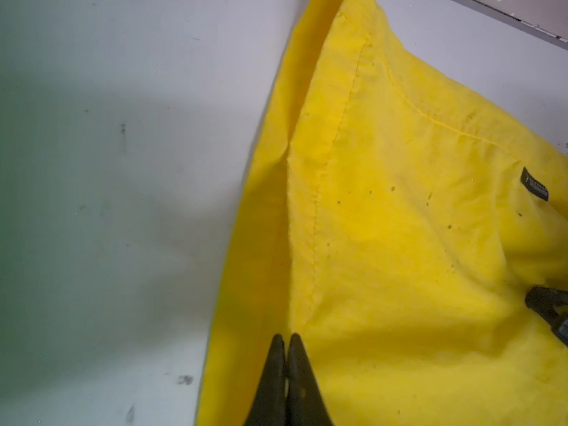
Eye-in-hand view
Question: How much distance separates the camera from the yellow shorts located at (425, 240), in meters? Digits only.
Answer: 0.150

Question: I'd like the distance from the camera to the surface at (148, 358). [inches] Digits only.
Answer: 4.3

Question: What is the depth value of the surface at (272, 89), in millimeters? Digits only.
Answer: 141

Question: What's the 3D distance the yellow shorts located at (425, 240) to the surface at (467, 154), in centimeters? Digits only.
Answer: 8.3

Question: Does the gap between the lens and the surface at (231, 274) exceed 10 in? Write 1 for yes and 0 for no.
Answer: 0

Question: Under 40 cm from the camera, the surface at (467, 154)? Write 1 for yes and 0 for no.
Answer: 1

